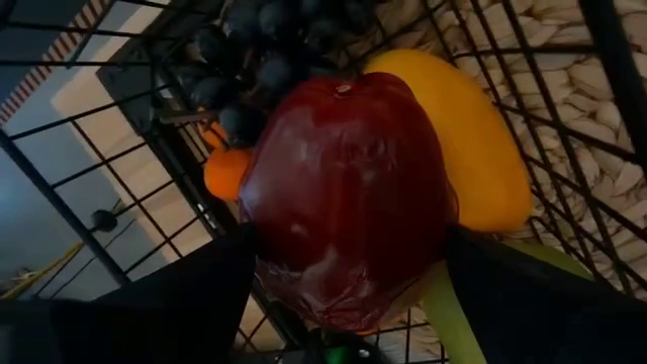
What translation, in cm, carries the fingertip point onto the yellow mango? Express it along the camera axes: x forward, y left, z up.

3.8, -5.8, 4.3

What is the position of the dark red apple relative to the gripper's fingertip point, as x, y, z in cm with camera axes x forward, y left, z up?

-2.2, 0.5, 1.7

